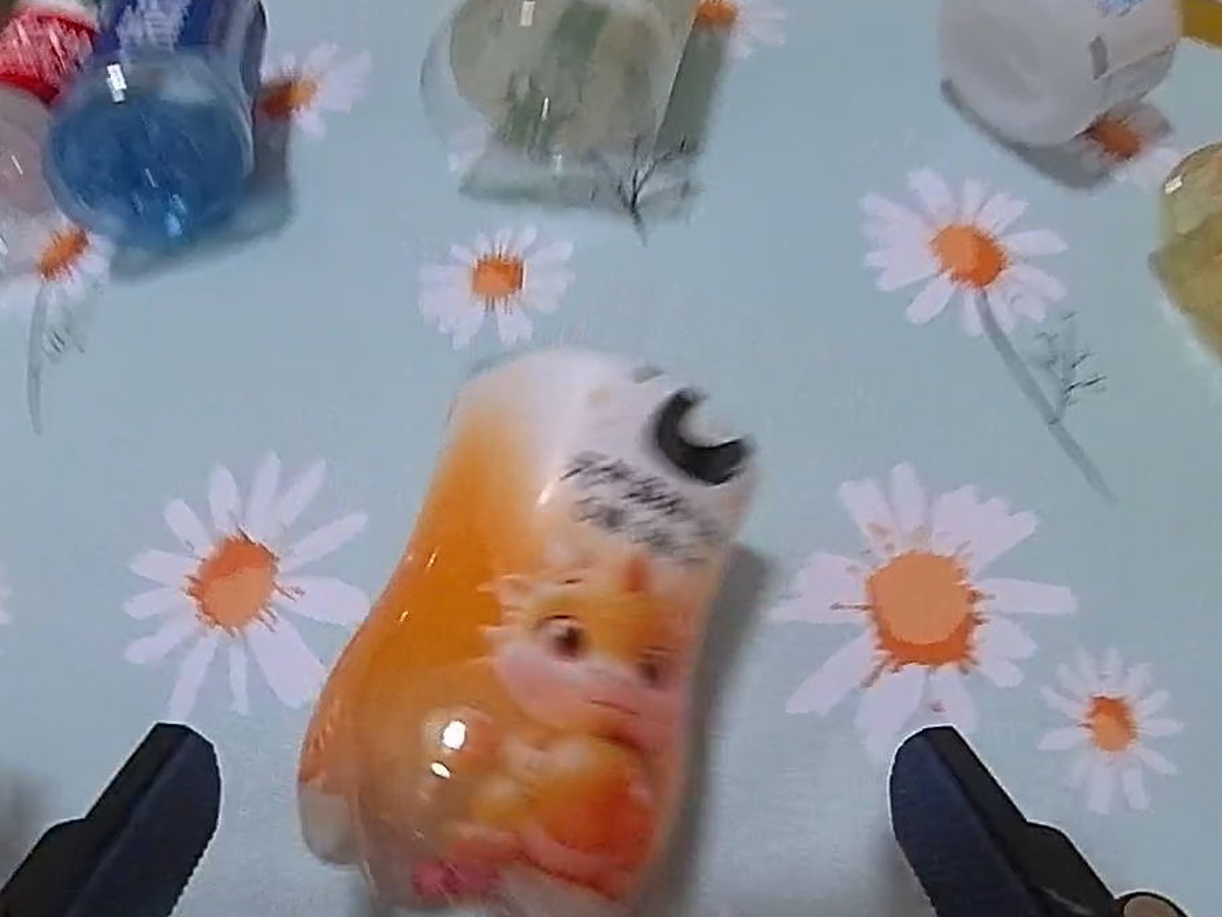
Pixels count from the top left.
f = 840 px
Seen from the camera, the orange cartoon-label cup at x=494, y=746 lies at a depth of 0.114 m.
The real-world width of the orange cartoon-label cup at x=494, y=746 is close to 0.051 m.
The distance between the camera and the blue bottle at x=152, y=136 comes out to 0.203 m.
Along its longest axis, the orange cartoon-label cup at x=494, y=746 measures 0.088 m.
